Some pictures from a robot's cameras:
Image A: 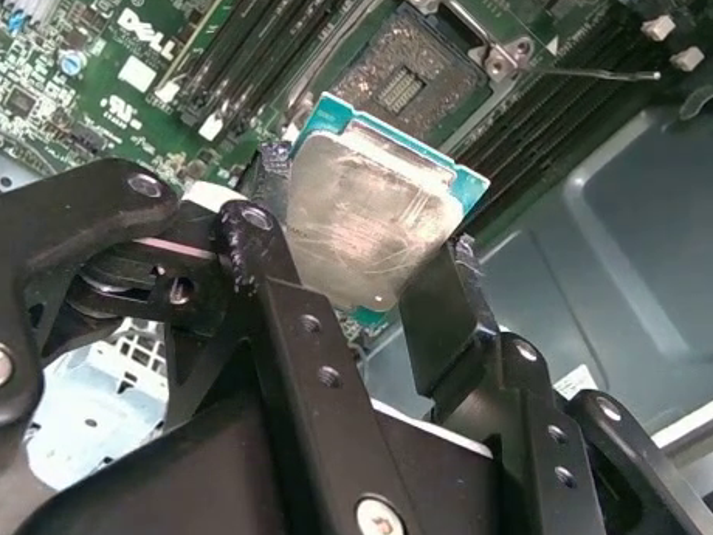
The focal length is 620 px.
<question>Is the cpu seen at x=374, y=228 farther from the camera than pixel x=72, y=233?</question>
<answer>Yes.</answer>
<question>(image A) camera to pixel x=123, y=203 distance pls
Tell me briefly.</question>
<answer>9.5 cm from the camera.</answer>
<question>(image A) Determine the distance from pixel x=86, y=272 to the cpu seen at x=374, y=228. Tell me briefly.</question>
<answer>Close to 7.0 cm.</answer>
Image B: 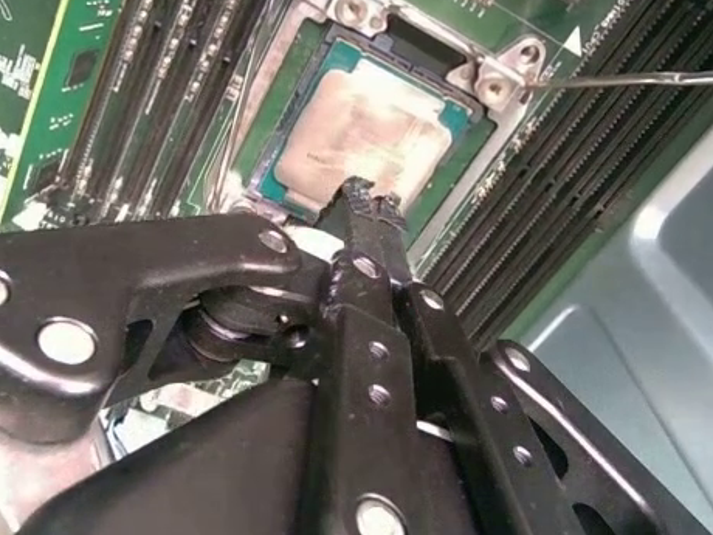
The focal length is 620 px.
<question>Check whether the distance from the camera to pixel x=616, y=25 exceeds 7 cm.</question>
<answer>Yes.</answer>
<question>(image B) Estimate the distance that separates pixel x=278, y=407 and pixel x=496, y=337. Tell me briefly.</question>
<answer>My estimate is 16.2 cm.</answer>
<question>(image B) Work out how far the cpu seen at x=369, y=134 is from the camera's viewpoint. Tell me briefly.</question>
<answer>It's roughly 17.9 cm from the lens.</answer>
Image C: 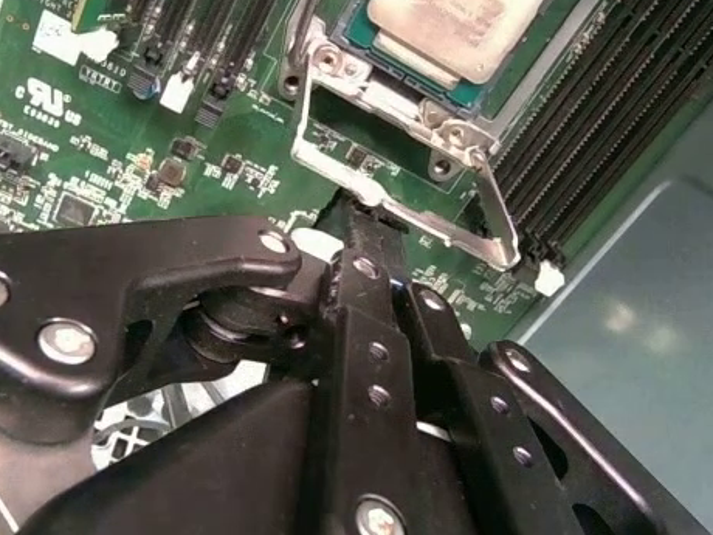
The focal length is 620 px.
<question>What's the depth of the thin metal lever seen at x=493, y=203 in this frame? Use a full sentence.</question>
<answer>The camera is 19.9 cm from the thin metal lever seen at x=493, y=203.</answer>
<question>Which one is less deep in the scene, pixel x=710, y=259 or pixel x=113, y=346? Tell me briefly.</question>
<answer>Pixel x=113, y=346 is the nearer one.</answer>
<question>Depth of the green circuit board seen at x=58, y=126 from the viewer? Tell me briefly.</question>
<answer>Around 18.7 cm.</answer>
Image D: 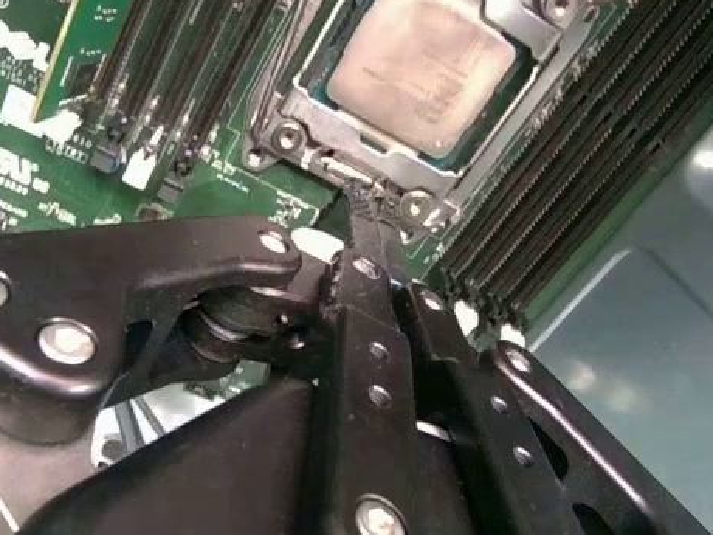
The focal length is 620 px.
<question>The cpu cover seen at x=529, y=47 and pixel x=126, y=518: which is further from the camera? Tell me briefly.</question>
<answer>The cpu cover seen at x=529, y=47, by depth.</answer>
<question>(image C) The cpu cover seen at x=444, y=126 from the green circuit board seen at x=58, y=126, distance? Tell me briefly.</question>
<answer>Estimated: 12.1 cm.</answer>
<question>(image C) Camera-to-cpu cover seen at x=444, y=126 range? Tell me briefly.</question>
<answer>19.2 cm or so.</answer>
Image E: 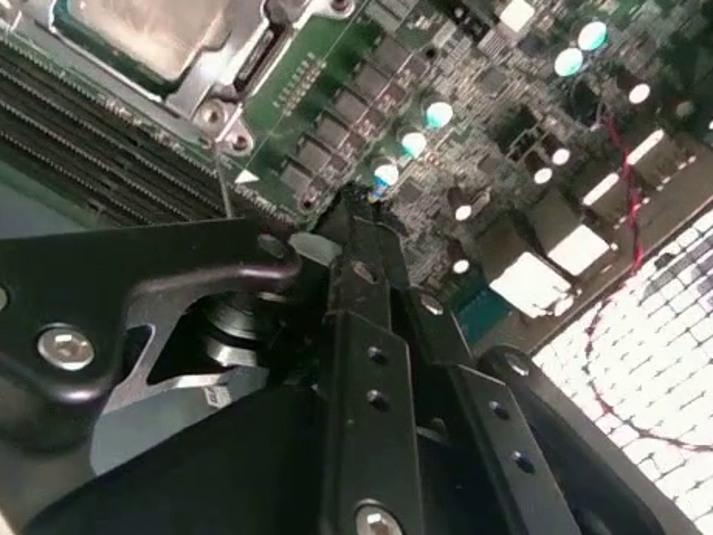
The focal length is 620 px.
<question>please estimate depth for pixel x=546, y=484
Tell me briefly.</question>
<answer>About 8.1 cm from the camera.</answer>
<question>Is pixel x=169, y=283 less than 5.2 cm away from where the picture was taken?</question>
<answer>No.</answer>
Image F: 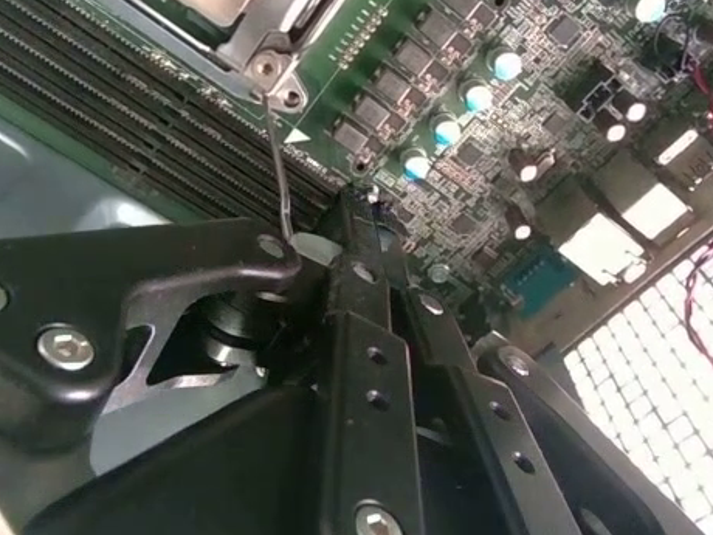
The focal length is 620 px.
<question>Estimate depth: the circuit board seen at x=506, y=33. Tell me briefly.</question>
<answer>I'd say 18.7 cm.</answer>
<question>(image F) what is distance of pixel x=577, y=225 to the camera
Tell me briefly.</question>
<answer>Roughly 19.4 cm from the viewpoint.</answer>
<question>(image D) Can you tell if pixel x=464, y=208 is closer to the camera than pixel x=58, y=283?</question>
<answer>No.</answer>
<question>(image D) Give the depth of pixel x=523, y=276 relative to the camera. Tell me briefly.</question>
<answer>Roughly 22.0 cm.</answer>
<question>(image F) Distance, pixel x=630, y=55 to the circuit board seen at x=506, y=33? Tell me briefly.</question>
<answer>Straight line: 3.9 cm.</answer>
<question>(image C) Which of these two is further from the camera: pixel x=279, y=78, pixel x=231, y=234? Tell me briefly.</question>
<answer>Pixel x=279, y=78, it's more distant.</answer>
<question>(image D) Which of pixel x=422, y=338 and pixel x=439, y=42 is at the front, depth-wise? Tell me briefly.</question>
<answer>It's pixel x=422, y=338.</answer>
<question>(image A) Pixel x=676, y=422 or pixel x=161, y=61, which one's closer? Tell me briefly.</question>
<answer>Pixel x=676, y=422.</answer>
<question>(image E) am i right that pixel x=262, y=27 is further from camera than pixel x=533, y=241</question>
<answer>No.</answer>
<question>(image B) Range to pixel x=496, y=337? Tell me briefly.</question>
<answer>Depth: 22.9 cm.</answer>
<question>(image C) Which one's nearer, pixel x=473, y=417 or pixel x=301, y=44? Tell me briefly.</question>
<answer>It's pixel x=473, y=417.</answer>
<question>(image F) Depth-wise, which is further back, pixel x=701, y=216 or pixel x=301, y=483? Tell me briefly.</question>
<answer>Pixel x=701, y=216, it's more distant.</answer>
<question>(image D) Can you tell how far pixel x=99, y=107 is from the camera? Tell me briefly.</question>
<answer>It's about 17.1 cm away.</answer>
